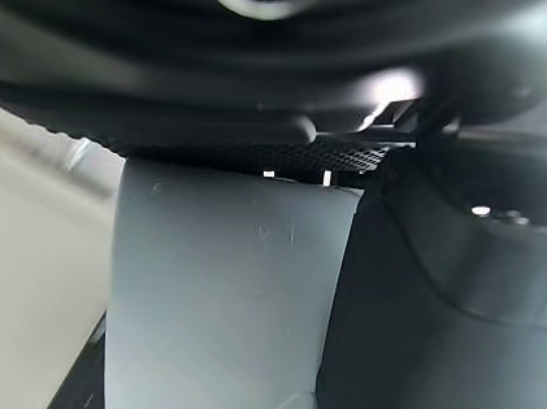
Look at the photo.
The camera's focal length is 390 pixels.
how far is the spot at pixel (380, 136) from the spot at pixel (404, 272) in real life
2.5 cm
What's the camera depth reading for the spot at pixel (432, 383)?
6.0 cm
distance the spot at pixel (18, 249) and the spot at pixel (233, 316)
94.4 cm
